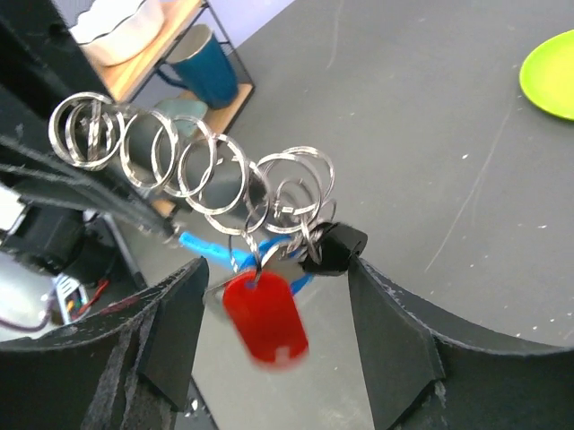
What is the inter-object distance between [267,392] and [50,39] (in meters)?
0.343

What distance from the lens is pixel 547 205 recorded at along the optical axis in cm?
35.0

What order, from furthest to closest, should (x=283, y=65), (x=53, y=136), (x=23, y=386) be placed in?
1. (x=283, y=65)
2. (x=53, y=136)
3. (x=23, y=386)

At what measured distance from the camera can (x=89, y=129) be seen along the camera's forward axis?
0.114 metres

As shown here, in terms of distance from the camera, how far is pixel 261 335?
0.115 metres

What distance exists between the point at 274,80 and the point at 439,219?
0.386 metres

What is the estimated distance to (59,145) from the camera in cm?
11.5

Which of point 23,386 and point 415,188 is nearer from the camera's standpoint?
point 23,386

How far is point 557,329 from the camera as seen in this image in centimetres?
29.7

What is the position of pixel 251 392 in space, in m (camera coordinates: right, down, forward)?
(-0.037, 0.181, 0.362)

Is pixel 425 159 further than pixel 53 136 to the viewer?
Yes

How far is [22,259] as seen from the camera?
0.407 metres

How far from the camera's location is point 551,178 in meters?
0.362

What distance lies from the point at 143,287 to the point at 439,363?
0.480 metres

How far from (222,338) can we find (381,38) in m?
0.518

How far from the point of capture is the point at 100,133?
0.113 metres

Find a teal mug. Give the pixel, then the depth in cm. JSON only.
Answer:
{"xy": [204, 62], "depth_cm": 51.3}

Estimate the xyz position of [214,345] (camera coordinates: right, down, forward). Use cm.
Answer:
(-8.3, 14.7, 40.3)
